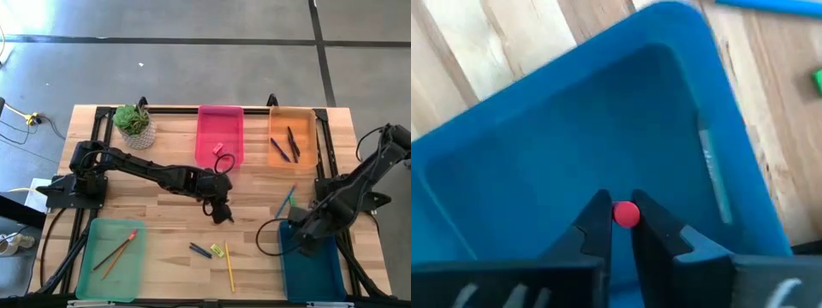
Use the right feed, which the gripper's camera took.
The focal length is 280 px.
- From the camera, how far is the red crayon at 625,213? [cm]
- Roughly 9 cm.
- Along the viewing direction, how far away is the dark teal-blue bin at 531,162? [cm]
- 22 cm.
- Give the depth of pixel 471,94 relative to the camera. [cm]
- It's roughly 21 cm from the lens.
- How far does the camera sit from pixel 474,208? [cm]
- The camera is 24 cm from pixel 474,208.
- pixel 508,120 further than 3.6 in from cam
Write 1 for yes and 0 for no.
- 1
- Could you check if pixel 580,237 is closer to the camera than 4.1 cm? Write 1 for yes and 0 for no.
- 0
